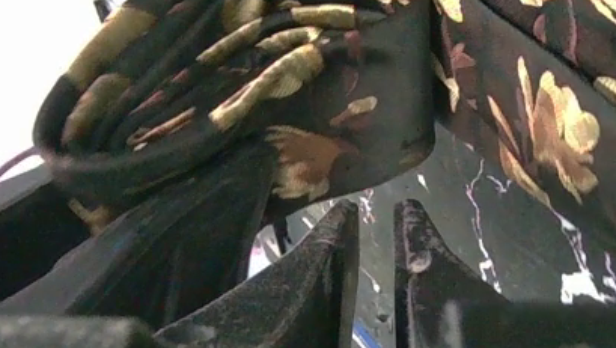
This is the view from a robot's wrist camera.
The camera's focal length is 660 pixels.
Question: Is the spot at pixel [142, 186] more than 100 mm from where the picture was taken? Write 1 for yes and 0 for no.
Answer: 1

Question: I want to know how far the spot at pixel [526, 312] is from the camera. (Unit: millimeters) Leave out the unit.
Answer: 34

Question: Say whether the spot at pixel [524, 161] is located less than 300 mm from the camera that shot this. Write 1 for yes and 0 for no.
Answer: 1

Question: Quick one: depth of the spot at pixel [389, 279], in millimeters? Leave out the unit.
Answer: 306

